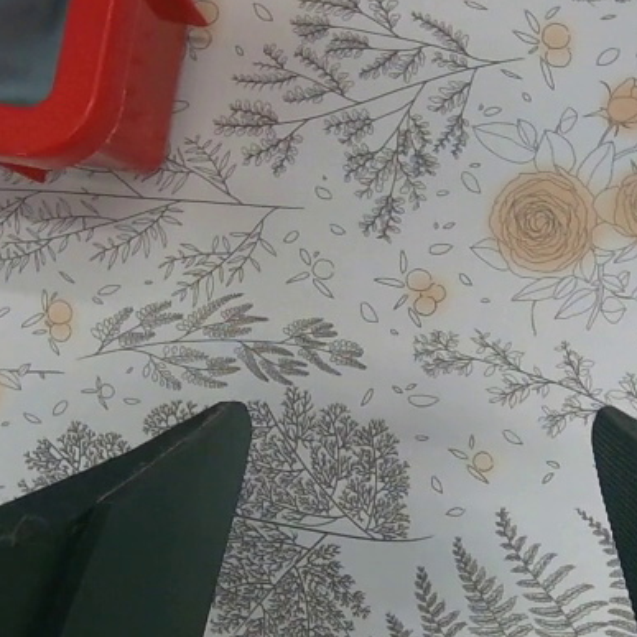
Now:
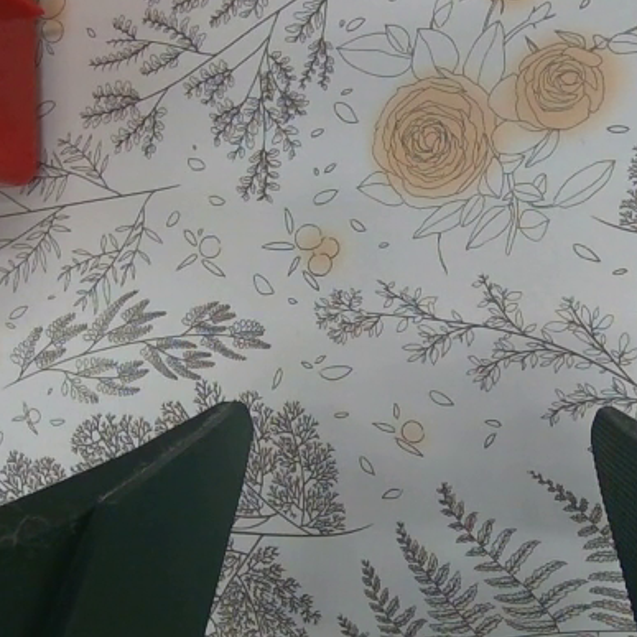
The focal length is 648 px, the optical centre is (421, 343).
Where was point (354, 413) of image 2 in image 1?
[434, 438]
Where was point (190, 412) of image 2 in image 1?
[274, 413]
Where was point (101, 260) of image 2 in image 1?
[209, 259]
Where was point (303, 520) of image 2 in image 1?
[369, 525]
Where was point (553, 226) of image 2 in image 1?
[628, 314]
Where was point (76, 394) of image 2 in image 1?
[158, 378]
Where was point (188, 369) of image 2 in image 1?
[281, 374]
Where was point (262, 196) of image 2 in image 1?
[382, 235]
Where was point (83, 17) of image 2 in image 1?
[234, 34]
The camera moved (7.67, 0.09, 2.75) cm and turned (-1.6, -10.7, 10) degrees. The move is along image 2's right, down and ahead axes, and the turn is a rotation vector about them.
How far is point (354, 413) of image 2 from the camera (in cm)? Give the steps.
In image 1: (434, 438)
Lens distortion: small
Corrected for the turn = (434, 438) rotated by (1.6, 10.7, -10) degrees = (571, 407)
Parallax in x = 571 - 354 = 217 px
Pixels from centre = 571 - 421 = 150 px
Depth = (focal length * move right - pixels from centre * move ahead) / parallax = (648 * 7.67 - 150 * 2.75) / 217 = (4970.16 - 412.5) / 217 = 4557.66 / 217 = 21.0 cm
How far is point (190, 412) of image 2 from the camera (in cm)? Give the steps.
In image 1: (274, 413)
Lens distortion: small
Corrected for the turn = (274, 413) rotated by (1.6, 10.7, -10) degrees = (409, 407)
Parallax in x = 409 - 190 = 219 px
Pixels from centre = 409 - 421 = -12 px
Depth = (focal length * move right - pixels from centre * move ahead) / parallax = (648 * 7.67 - (-12) * 2.75) / 219 = (4970.16 - (-33)) / 219 = 5003.16 / 219 = 22.8 cm
